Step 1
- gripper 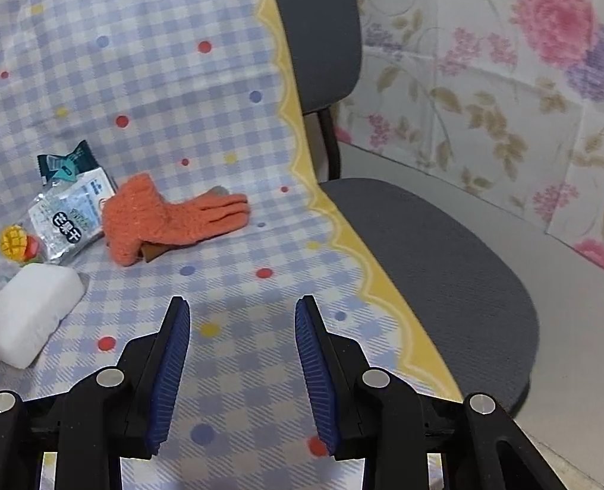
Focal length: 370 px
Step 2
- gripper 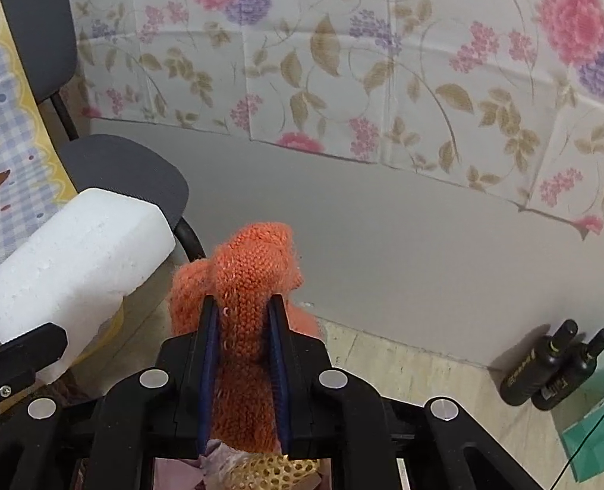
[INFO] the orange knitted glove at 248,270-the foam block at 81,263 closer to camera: orange knitted glove
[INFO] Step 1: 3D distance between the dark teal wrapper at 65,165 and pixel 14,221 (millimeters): 111
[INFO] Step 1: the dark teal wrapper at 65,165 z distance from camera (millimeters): 353
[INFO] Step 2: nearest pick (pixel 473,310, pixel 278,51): pixel 278,51
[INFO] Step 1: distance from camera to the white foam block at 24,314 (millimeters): 237
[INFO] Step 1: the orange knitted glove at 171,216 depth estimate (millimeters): 354
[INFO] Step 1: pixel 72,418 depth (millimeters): 58
